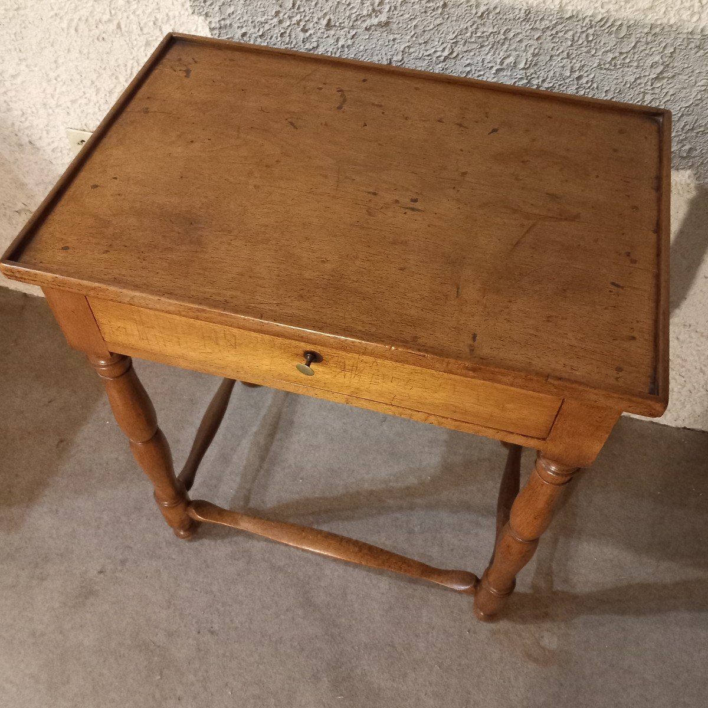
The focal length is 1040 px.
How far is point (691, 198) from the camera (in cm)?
149.0
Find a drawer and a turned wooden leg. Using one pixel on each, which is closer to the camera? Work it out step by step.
Drawer: pixel (326, 376), depth ≈ 121.2 cm
Turned wooden leg: pixel (145, 438), depth ≈ 145.1 cm
Comparison: 121.2 < 145.1
Answer: drawer
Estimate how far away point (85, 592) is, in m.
1.65
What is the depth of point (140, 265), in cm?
117.2
